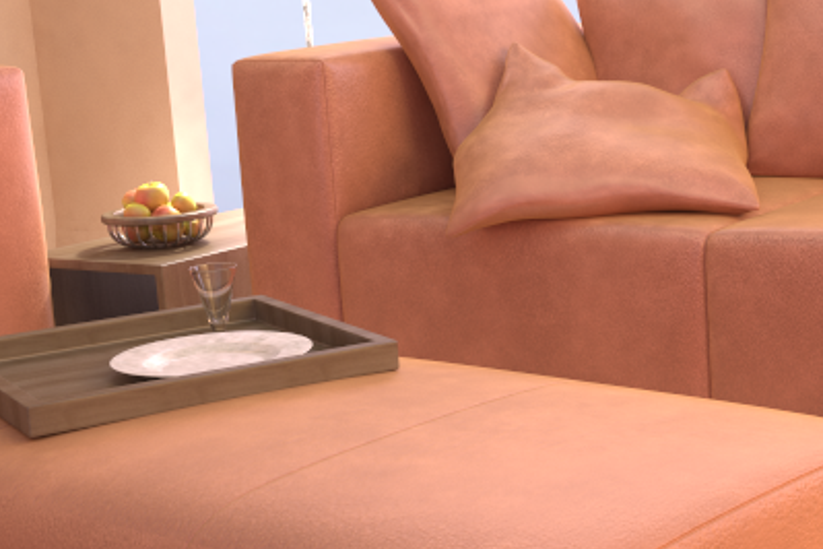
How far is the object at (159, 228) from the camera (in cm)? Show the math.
Endpoints: (100, 220), (216, 215)
Physical size ≈ 23.9 cm
Size in pixels = √((216 - 100)² + (220 - 215)²) = 116 px
Focal length ≈ 1830 px
Distance from the camera = focal length × physical size / size in pixels = 1830 × 23.9 / 116 = 377.0 cm
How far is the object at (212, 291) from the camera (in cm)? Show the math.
Endpoints: (216, 260), (216, 330)
Physical size ≈ 9.2 cm
Size in pixels = 330 - 260 = 70 px
Distance from the camera = focal length × physical size / size in pixels = 1830 × 9.2 / 70 = 240.5 cm
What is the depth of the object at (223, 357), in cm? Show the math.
Endpoints: (111, 369), (307, 336)
Physical size ≈ 23.9 cm
Size in pixels = √((307 - 111)² + (369 - 336)²) = 199 px
Distance from the camera = focal length × physical size / size in pixels = 1830 × 23.9 / 199 = 219.8 cm
